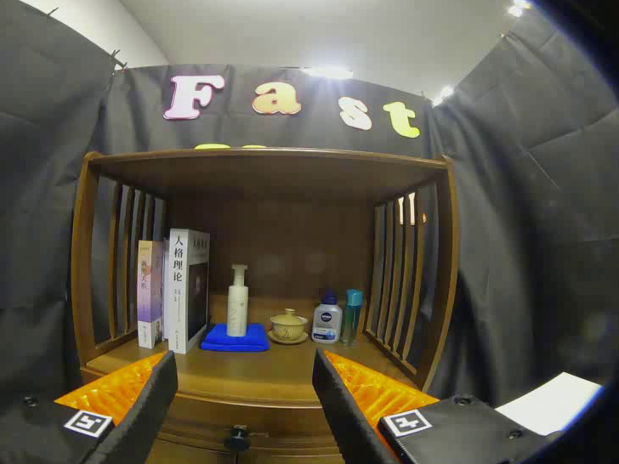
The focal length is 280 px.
Operator: Tell me how far into the scene the surface at (454, 356) sits, measured from the camera. Answer in centimeters. A rough figure will do.
Robot: Approximately 92cm.
Operator: Tell me how far into the scene the surface at (86, 341) sits, measured from the camera. Answer in centimeters. A rough figure will do.
Robot: Approximately 30cm.
Operator: Tell me how far into the scene the surface at (139, 353) sits, measured from the camera. Answer in centimeters. A rough figure will do.
Robot: Approximately 39cm.
Operator: Tell me how far into the scene the surface at (221, 448) sits, measured from the camera. Answer in centimeters. A rough figure will do.
Robot: Approximately 27cm.
